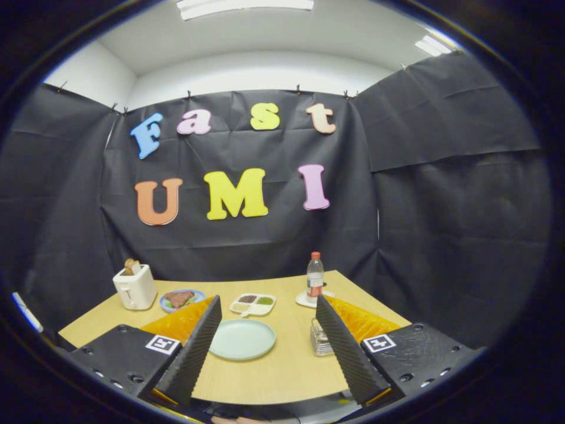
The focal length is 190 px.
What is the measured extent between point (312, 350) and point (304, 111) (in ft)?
4.760

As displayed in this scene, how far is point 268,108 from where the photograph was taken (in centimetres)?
109.7

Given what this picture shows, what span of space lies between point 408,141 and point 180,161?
133.0 cm

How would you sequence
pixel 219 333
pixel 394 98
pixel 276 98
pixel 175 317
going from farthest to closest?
pixel 276 98, pixel 394 98, pixel 219 333, pixel 175 317

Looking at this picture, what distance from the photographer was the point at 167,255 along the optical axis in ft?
3.144

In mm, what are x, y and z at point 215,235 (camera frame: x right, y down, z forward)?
(-384, 153, 1040)

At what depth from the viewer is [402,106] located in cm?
76.3

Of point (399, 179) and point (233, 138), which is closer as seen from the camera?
point (399, 179)

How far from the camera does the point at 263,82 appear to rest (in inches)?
42.50

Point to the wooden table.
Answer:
[274, 371]

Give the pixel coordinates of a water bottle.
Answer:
(315, 278)

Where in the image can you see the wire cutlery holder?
(320, 340)

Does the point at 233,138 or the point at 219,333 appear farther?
the point at 233,138

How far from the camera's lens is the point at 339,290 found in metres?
0.721

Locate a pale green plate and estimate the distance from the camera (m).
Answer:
(242, 339), 0.419 m

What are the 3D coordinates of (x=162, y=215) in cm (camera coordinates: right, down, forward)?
(-70.2, 2.1, 95.6)

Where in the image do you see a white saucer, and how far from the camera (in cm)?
(303, 300), 66.5 cm

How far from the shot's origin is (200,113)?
0.994m

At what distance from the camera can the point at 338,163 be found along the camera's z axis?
1.149 meters

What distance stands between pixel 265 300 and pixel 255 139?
1.007 meters

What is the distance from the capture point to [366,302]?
1.882ft

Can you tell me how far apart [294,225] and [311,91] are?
115.3 cm

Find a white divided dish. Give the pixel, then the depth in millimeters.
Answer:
(252, 304), 647 millimeters
